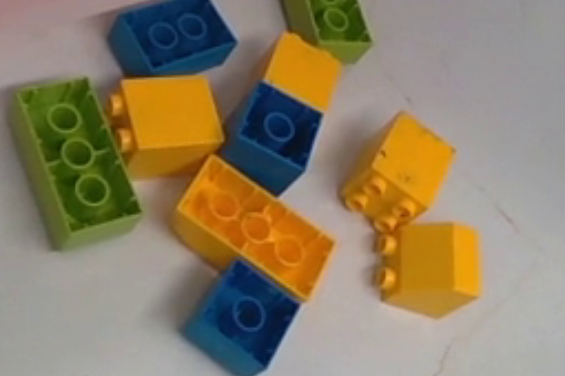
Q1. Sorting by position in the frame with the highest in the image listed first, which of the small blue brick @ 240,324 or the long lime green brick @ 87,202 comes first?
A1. the long lime green brick

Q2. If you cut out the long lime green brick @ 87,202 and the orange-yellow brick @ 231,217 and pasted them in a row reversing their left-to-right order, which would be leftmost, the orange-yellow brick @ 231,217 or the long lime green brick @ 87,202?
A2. the orange-yellow brick

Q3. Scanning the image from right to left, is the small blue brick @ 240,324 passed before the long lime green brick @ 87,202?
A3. yes

